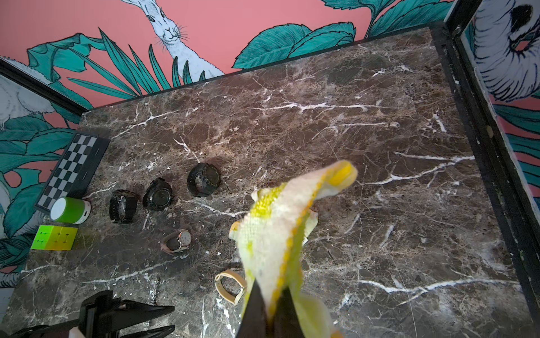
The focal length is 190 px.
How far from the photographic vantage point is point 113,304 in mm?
264

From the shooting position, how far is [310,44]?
49.7 centimetres

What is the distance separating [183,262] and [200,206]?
4.48 inches

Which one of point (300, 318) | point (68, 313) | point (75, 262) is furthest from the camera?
point (75, 262)

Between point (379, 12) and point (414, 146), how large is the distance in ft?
0.981

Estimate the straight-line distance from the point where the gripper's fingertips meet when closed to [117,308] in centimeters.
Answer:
28.7

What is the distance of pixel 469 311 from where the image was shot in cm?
26.2

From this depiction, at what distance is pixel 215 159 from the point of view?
0.468 meters

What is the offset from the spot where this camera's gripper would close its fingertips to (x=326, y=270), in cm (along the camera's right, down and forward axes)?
(10.3, 10.5, 23.2)

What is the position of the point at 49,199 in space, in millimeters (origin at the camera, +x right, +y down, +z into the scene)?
(-632, 68, 547)

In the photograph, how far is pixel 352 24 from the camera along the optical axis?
448 millimetres

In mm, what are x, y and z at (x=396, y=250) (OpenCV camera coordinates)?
(211, 116, 308)

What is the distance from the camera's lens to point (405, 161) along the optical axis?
13.60 inches

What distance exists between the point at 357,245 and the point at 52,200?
2.642 ft

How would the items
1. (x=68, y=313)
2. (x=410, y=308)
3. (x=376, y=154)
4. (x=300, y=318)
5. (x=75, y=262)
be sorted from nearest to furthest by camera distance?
(x=300, y=318) → (x=410, y=308) → (x=376, y=154) → (x=68, y=313) → (x=75, y=262)

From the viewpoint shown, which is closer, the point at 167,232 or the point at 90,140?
the point at 167,232

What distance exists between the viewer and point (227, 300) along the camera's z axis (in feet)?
1.160

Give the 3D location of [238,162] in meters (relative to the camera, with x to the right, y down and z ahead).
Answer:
(-0.067, -0.025, 0.447)

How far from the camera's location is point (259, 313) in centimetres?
6.7

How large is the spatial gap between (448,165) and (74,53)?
3.044 ft

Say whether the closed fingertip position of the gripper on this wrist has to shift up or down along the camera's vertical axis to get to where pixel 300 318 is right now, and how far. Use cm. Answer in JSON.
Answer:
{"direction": "down", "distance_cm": 1.8}

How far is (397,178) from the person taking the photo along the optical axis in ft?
1.115

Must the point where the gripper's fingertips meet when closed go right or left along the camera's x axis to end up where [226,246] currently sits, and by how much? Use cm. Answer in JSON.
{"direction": "left", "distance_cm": 8.4}

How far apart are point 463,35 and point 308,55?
0.324 m

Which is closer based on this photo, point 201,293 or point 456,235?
point 456,235

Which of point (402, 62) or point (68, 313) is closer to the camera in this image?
point (402, 62)

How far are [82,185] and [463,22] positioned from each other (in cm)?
103.0
